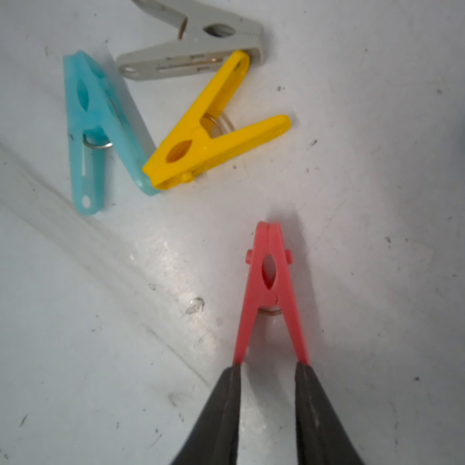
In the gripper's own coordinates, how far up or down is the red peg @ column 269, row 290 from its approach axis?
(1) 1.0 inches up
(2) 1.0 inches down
(1) 1.0 inches up
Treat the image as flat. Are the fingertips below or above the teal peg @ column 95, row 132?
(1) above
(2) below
(2) below
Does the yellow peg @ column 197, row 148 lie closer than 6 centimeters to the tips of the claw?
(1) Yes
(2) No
(2) No
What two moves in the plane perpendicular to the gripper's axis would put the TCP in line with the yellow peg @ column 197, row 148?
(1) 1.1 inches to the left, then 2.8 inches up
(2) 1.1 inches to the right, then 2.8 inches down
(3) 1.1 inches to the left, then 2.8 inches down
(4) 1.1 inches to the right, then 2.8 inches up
(1) 1.1 inches to the left, then 2.8 inches up
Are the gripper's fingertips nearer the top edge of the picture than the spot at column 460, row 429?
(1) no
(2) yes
(2) yes
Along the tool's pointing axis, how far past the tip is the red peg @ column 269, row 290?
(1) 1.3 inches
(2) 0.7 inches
(2) 0.7 inches
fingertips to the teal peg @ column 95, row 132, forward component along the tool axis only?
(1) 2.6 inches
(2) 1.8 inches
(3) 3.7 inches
(2) 1.8 inches
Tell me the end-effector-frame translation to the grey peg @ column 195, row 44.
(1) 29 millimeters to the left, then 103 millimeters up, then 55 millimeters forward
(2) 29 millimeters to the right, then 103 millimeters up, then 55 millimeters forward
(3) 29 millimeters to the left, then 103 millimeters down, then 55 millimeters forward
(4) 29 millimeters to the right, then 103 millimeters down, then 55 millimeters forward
(1) 29 millimeters to the left, then 103 millimeters up, then 55 millimeters forward
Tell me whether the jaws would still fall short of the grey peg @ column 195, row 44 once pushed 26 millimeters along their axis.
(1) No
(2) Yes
(2) Yes
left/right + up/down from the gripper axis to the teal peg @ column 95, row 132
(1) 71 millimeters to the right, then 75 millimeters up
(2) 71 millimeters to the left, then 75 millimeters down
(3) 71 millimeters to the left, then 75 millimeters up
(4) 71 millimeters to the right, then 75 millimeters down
(3) 71 millimeters to the left, then 75 millimeters up
